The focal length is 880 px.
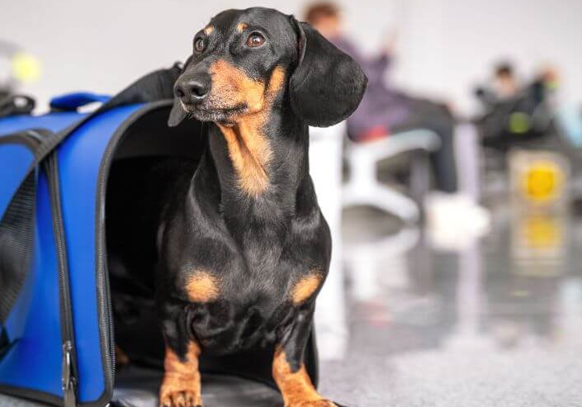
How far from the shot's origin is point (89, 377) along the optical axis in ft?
5.00

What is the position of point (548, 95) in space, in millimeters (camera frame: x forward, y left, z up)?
(9677, -2794, 1174)

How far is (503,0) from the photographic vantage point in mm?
14375

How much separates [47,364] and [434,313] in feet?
4.67

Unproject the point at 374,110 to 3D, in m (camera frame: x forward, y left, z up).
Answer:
(5.86, -0.55, 0.62)

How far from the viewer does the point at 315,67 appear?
1444 millimetres

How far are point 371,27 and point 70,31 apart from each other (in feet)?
15.6

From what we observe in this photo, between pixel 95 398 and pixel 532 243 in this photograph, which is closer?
pixel 95 398

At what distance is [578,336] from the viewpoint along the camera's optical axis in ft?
7.70

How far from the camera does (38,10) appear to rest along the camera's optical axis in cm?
1347

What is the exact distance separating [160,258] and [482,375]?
78 cm

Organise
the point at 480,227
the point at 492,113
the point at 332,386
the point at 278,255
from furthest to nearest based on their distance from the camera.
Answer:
1. the point at 492,113
2. the point at 480,227
3. the point at 332,386
4. the point at 278,255

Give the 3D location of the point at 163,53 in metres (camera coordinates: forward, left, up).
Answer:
(13.84, 2.01, 2.38)

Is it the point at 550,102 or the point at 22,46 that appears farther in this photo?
the point at 22,46

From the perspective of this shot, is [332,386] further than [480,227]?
No

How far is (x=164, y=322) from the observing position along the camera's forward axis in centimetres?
154

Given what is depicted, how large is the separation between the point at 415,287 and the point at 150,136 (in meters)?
1.65

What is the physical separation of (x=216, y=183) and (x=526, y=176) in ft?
24.2

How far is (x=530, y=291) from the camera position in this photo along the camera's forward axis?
10.3 feet

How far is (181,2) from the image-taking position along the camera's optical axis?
1369 centimetres

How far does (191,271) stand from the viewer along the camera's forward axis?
147 cm

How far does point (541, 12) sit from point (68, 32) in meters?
7.62

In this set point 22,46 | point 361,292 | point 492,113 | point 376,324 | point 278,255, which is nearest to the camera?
point 278,255
